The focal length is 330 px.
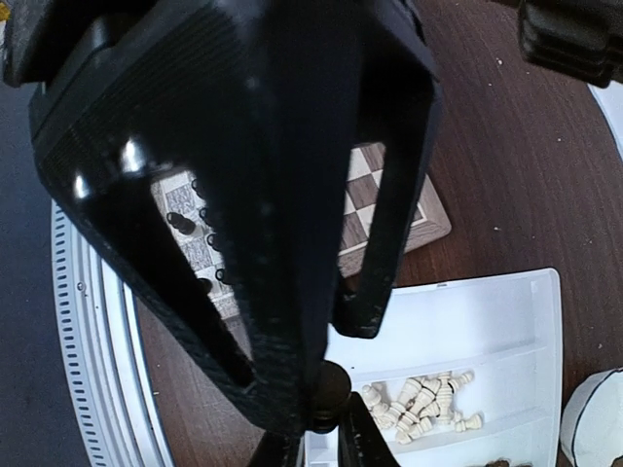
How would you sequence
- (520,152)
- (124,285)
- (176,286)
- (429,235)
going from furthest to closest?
(520,152)
(124,285)
(429,235)
(176,286)

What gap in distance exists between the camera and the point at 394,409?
0.885ft

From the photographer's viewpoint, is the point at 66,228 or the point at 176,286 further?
the point at 66,228

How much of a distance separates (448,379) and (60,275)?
1.529 feet

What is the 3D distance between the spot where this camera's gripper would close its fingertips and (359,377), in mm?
227

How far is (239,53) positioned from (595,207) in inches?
19.39

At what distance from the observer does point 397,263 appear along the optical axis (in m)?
0.088

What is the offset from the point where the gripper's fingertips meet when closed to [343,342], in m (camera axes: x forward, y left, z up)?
(0.217, -0.024, -0.054)

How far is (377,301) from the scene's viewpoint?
0.094m

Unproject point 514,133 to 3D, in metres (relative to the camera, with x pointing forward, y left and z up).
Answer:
(0.356, -0.252, 0.124)

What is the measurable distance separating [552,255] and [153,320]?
463mm

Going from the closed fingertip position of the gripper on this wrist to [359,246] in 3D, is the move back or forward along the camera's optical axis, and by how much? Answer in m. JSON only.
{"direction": "forward", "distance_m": 0.215}

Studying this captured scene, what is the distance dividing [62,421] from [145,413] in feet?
0.471

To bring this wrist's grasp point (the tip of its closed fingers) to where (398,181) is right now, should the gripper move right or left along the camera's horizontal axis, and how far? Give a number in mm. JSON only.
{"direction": "right", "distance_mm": 20}

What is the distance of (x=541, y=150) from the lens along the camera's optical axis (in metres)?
0.352

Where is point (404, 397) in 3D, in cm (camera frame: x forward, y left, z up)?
(27.9, -8.3, -15.8)

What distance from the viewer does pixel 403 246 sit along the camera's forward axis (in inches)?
3.44

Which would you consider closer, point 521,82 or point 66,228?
point 66,228

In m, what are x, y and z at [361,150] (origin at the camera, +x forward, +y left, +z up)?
(0.328, -0.046, 0.082)

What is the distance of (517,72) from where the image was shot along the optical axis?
37.8 cm

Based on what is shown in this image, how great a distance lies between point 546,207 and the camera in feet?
1.100

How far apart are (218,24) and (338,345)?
315 millimetres

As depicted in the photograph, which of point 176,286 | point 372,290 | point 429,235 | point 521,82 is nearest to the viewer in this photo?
point 176,286

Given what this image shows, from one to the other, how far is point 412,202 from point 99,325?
382 millimetres

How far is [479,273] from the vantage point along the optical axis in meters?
0.322

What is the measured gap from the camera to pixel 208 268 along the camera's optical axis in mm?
307
